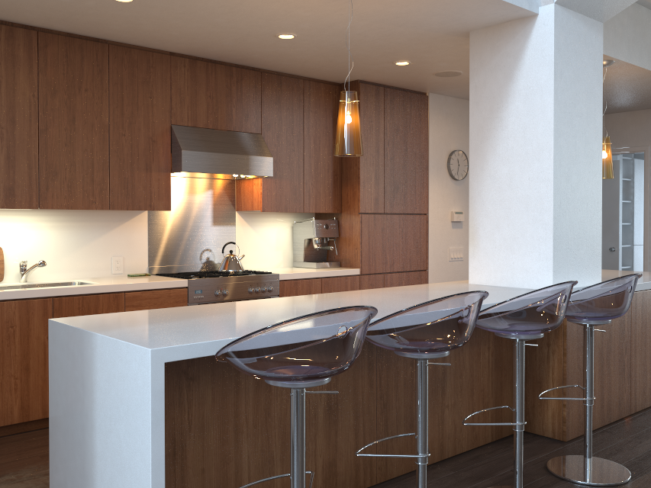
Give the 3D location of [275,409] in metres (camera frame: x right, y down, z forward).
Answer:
(-0.21, 0.69, 2.83)

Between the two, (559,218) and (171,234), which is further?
(171,234)

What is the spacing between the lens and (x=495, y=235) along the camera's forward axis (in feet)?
14.0

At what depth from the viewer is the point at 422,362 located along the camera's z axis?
256 cm

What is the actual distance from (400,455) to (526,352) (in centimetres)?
174

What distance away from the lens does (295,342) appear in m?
1.93

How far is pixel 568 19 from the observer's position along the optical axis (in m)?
4.04

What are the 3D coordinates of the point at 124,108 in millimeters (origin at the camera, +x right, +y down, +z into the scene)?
(-1386, -932, 4647)

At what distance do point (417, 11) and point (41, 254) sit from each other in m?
2.97

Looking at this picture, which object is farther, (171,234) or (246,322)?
(171,234)

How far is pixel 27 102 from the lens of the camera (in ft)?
13.9

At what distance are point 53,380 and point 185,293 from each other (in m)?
1.98

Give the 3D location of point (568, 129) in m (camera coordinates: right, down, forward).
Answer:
(1.47, -0.69, 4.06)

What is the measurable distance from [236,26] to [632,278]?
8.99 ft

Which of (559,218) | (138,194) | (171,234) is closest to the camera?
(559,218)

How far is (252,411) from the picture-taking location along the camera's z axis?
2.75 meters

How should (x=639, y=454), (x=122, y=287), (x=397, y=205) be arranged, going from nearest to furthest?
1. (x=639, y=454)
2. (x=122, y=287)
3. (x=397, y=205)

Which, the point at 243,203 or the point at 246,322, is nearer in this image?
the point at 246,322

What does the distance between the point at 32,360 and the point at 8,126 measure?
1433 mm

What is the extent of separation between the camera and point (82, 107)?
14.6 ft

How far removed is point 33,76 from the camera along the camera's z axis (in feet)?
13.9

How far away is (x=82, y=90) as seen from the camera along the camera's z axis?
14.6ft

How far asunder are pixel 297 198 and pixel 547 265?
2.35 meters
